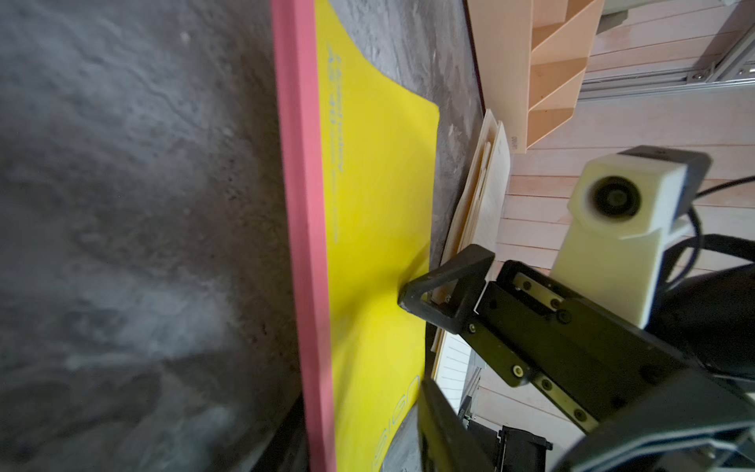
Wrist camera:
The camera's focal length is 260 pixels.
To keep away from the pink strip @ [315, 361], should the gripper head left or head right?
Right.
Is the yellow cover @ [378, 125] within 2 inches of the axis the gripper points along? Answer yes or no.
No.
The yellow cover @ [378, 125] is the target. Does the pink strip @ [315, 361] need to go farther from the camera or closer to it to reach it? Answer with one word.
Farther.
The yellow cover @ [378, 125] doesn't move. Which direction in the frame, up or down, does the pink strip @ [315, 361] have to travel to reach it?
Up.
